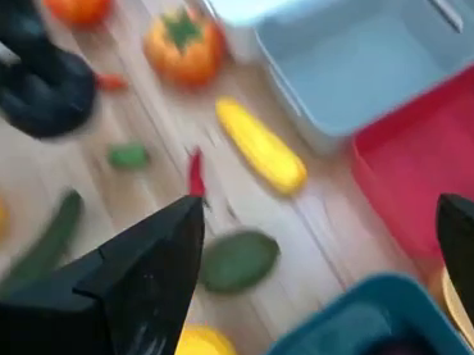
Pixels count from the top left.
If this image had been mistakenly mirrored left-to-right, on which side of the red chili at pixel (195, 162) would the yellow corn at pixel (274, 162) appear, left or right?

left

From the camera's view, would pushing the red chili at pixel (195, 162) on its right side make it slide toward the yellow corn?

no

